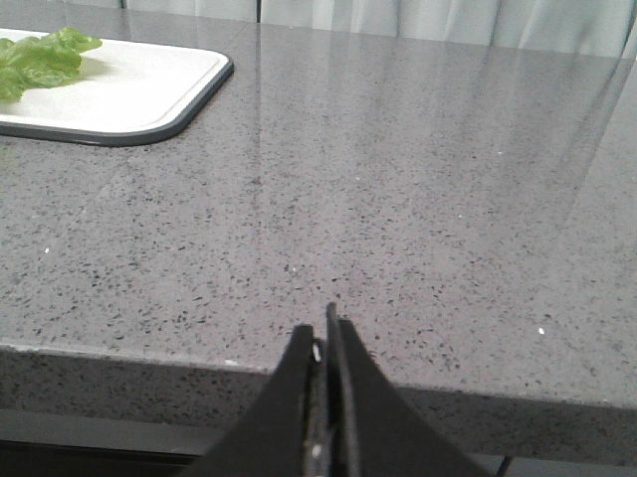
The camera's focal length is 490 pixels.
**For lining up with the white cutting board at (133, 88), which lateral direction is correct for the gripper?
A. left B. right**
A.

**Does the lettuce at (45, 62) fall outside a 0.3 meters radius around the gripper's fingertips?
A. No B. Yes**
B.

